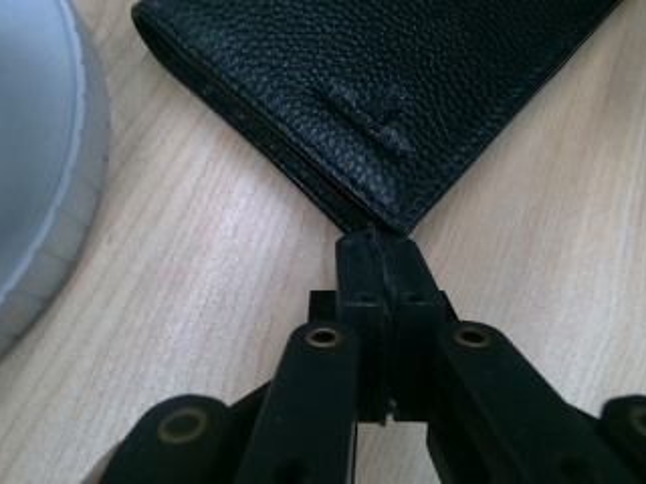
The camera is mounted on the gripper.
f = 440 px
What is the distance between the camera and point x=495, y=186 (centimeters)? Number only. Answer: 13.0
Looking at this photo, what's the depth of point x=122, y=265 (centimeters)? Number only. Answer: 11.2
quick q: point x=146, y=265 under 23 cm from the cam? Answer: yes
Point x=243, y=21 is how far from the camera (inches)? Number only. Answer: 4.6
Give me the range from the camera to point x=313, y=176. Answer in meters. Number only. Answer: 0.114
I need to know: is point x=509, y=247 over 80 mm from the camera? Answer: yes
